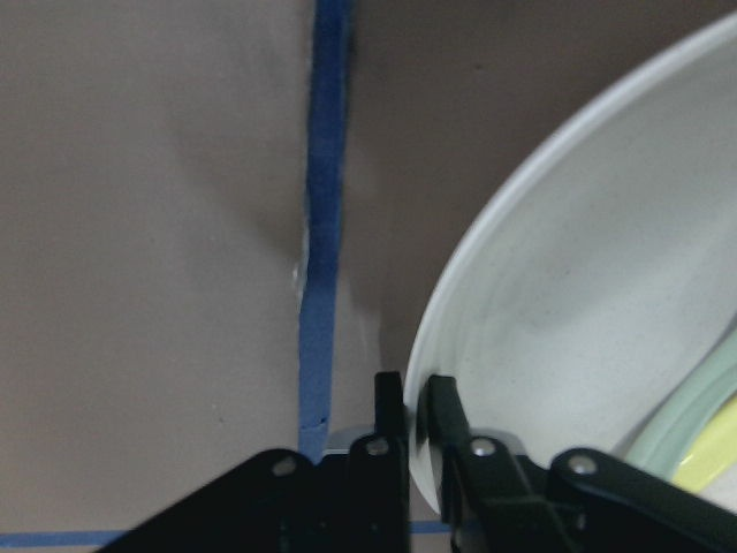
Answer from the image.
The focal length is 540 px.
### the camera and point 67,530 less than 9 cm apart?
no

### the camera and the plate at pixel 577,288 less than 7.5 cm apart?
no

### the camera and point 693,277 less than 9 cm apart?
no

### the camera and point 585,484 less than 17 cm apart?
yes

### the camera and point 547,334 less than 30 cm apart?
yes

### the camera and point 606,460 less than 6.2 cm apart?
no

